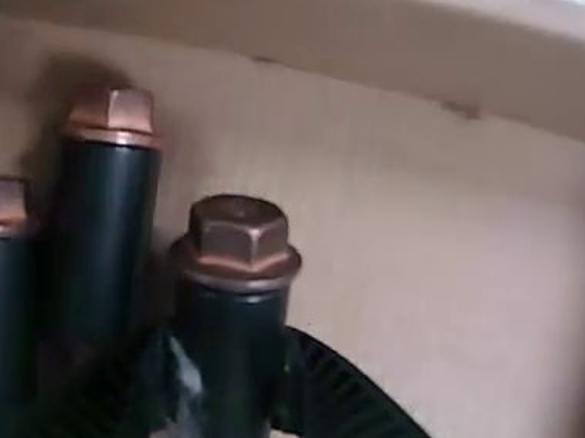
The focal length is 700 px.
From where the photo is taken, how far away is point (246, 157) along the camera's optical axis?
0.13 metres

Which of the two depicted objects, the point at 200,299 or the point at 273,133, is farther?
the point at 273,133

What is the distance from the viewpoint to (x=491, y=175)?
0.14 m

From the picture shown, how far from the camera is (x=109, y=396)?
0.10 metres

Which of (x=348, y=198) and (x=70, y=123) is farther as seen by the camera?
(x=348, y=198)

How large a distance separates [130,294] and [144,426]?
0.080ft

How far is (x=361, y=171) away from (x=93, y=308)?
2.26 inches

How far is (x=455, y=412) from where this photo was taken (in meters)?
0.14

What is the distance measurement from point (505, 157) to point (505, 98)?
0.02m

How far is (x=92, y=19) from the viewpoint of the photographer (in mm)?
122

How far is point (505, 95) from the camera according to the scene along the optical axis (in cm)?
12.5

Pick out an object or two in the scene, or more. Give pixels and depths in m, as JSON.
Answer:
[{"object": "brown cardboard box", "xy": [280, 10], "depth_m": 0.102}]

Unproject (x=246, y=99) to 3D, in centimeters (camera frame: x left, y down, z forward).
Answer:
(0.9, -2.3, 13.3)

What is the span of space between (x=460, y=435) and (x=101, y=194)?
0.09 m

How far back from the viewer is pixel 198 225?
4.19 inches

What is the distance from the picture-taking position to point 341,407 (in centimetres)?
10.5

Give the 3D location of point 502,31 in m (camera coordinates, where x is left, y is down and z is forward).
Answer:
(-0.028, -0.025, 0.096)
